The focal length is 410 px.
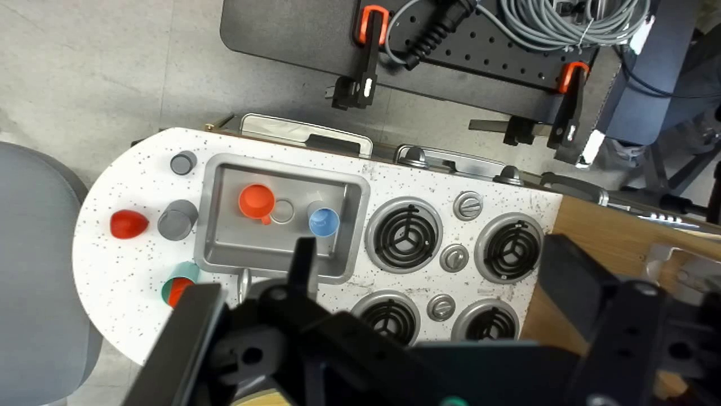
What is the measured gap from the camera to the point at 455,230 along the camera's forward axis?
2.232 ft

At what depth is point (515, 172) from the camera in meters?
0.72

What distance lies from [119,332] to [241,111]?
651 millimetres

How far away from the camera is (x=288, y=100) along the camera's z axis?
1121 millimetres

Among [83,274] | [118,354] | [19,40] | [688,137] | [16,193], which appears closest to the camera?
[83,274]

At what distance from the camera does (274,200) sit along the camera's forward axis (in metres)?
0.65

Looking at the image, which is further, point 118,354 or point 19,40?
point 118,354

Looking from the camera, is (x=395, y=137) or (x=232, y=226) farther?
(x=395, y=137)

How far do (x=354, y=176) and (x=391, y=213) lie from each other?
83mm

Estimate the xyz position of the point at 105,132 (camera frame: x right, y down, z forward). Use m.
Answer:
(-0.654, -0.182, 1.064)

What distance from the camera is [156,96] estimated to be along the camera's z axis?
1064mm

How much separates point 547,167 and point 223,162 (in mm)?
1075

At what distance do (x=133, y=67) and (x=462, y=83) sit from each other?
902mm

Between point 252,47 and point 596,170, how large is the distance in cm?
132.8

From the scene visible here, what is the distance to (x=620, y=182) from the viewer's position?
143.1cm

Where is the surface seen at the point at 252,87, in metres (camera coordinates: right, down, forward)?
(-0.284, -0.306, 1.098)

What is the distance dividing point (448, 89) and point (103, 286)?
562 millimetres

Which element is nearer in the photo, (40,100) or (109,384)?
(40,100)

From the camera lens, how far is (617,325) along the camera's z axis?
0.287 feet

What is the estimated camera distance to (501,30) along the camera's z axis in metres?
0.47

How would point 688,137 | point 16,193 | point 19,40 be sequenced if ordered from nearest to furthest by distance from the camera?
1. point 16,193
2. point 19,40
3. point 688,137

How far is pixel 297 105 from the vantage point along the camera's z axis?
1128mm

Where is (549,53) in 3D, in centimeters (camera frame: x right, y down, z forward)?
(22.8, -18.0, 49.8)
